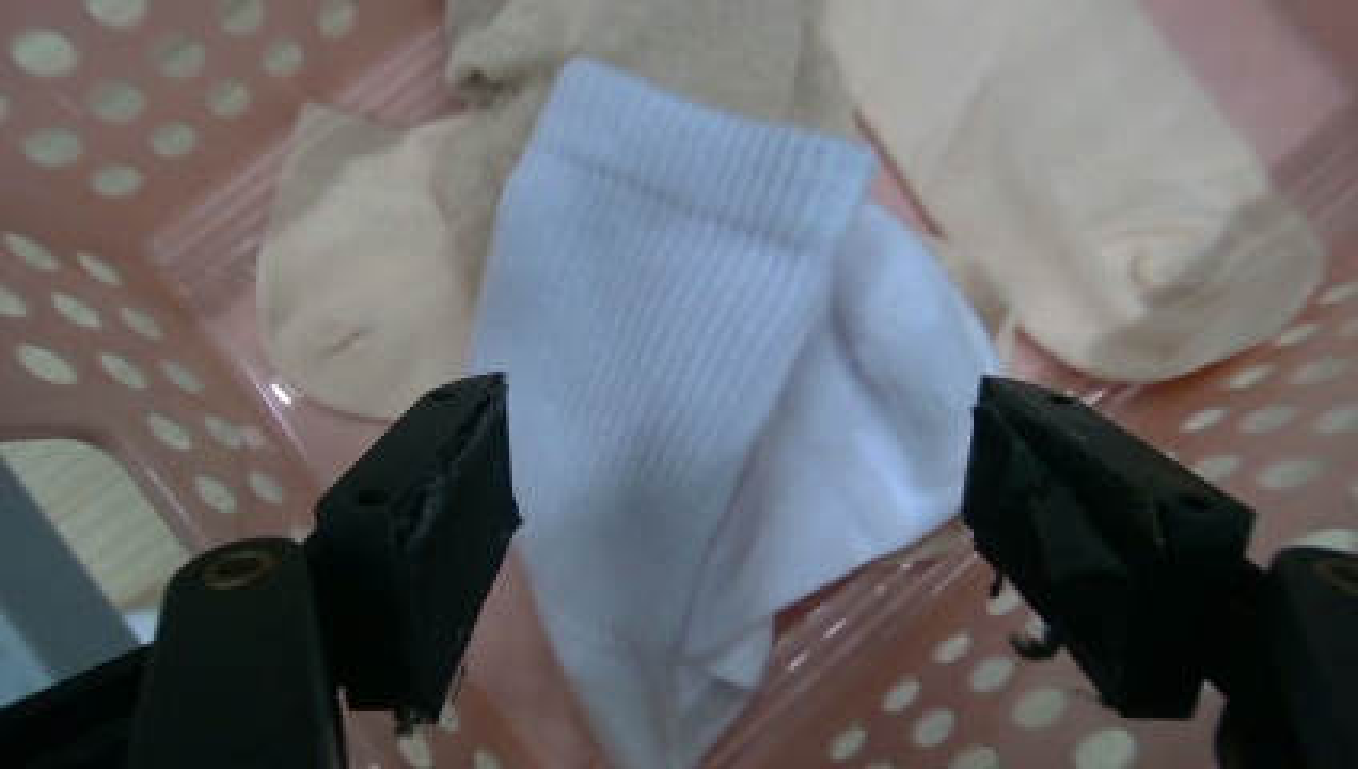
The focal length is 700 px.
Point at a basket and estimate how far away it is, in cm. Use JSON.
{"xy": [152, 88], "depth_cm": 14.0}
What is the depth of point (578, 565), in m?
0.140
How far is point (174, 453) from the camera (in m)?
0.129
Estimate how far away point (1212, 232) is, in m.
0.173
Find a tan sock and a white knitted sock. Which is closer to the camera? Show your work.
Tan sock: pixel (1080, 171), depth ≈ 17.4 cm
White knitted sock: pixel (680, 206), depth ≈ 13.3 cm
Depths: 13.3 < 17.4
Answer: white knitted sock
